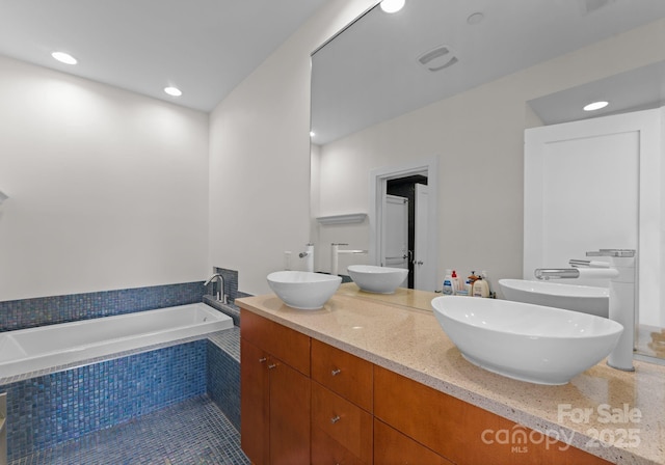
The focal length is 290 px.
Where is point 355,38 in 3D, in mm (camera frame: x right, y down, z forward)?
(138, -1142, 1710)

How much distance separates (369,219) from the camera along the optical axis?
65.9 inches

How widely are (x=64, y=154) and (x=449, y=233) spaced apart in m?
3.27

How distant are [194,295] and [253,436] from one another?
214cm

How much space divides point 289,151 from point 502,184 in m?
1.50

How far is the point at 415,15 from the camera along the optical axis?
4.67 feet

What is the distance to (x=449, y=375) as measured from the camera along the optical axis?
0.75m

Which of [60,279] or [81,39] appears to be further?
[60,279]

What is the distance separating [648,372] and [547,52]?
3.48 ft

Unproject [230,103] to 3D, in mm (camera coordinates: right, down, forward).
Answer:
(-1052, -1330, 2982)

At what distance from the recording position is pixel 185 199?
328 cm

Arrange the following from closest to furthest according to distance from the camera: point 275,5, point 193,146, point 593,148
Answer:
1. point 593,148
2. point 275,5
3. point 193,146

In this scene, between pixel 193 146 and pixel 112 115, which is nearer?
pixel 112 115

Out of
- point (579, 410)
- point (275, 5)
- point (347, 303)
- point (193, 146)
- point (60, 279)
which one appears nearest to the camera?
point (579, 410)

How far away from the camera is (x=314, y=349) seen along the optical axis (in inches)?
44.8

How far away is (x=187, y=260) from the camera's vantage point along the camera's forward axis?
3287mm

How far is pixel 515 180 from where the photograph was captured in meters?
1.14

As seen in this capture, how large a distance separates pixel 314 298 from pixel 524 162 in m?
1.05

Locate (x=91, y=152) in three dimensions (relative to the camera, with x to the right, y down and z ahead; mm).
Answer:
(-2255, -755, 2719)

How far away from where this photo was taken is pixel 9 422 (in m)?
1.72

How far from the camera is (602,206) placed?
0.95 metres

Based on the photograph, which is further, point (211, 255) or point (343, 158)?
point (211, 255)

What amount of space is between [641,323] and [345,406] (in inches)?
38.0
